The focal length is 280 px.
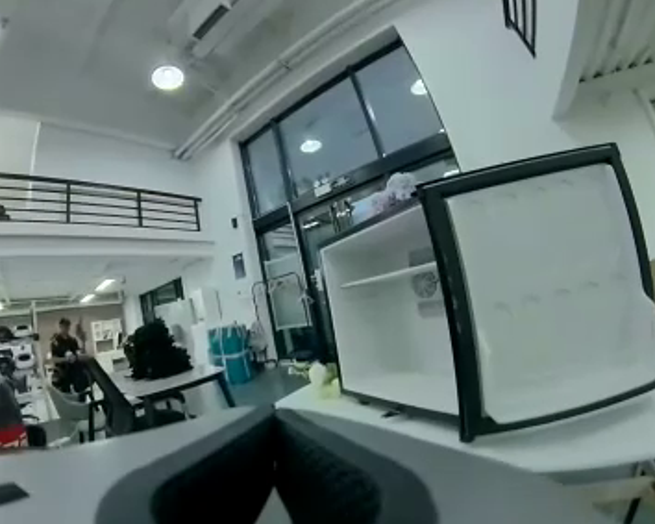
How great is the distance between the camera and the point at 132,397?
4.008 feet

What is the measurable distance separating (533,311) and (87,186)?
5.17 metres

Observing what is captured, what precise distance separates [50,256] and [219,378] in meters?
3.56

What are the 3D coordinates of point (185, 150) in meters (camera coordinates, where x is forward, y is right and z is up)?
(4.823, -2.691, 2.210)

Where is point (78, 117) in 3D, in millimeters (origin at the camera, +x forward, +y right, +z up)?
(3323, -4067, 2539)

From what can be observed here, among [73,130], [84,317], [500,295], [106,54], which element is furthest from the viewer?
[84,317]

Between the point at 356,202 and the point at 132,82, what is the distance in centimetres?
398.1

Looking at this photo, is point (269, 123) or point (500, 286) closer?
point (500, 286)

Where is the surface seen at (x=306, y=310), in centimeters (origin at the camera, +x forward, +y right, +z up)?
(437.3, -33.1, -76.4)

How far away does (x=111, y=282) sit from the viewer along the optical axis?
467.0 cm

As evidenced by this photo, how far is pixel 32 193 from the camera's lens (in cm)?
265.1

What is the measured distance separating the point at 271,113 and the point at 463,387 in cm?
501.0

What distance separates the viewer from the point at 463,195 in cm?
47.3

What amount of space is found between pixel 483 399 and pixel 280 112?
198.48 inches

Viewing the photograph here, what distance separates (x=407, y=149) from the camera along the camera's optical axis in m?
3.58

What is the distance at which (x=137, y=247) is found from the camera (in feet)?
13.16

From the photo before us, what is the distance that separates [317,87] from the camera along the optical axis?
414.9 centimetres

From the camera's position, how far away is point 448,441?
49.4 cm

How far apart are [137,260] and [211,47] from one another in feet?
11.96

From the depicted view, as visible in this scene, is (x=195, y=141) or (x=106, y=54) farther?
(x=195, y=141)

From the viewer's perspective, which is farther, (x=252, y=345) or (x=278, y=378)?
(x=252, y=345)

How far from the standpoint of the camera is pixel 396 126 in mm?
3716

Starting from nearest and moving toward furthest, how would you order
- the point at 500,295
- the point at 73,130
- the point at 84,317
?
the point at 500,295 → the point at 73,130 → the point at 84,317
